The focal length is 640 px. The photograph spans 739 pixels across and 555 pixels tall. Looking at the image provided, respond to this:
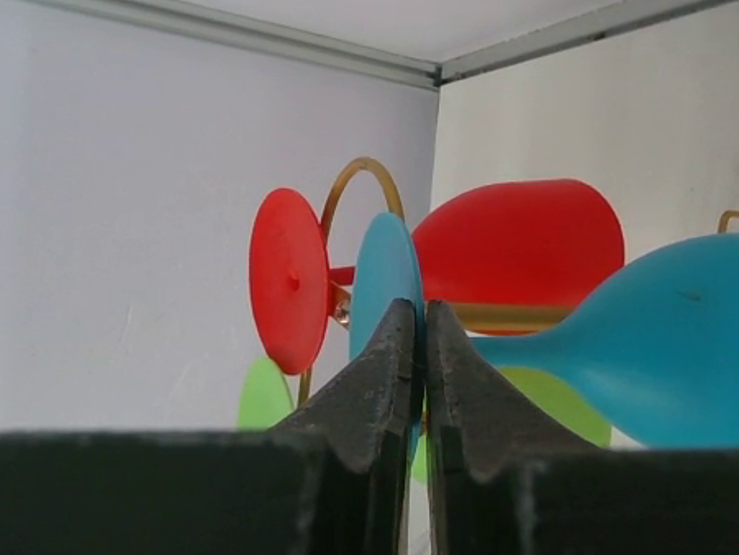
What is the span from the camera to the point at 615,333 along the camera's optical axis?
0.18 meters

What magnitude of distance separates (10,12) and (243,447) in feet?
2.43

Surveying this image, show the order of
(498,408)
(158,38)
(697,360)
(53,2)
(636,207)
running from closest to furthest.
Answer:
(498,408) < (697,360) < (636,207) < (53,2) < (158,38)

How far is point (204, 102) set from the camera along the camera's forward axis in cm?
72.6

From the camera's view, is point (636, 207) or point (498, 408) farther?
point (636, 207)

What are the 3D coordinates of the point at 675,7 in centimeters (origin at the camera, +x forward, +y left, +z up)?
(48.8, -25.0, 22.1)

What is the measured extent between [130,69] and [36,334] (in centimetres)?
29.0

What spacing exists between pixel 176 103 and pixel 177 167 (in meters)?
0.07

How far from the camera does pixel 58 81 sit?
661 mm

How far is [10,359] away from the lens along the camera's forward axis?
675 millimetres

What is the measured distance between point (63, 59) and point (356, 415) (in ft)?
2.28

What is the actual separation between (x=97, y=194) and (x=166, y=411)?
0.824 feet

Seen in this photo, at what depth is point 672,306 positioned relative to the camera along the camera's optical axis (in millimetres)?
173

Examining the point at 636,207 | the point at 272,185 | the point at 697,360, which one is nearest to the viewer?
the point at 697,360

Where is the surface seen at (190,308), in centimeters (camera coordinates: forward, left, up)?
(74.7, 20.0, -3.4)

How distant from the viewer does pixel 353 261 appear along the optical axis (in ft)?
2.71

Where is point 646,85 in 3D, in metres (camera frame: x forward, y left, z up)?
(0.508, -0.232, 0.160)

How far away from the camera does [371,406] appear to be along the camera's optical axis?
8.7cm

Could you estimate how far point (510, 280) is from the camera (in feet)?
0.95

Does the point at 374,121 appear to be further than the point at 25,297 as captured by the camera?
Yes

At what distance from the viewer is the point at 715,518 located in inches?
1.21

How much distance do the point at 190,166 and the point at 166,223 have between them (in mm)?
69

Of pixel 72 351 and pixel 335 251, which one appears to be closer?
pixel 72 351
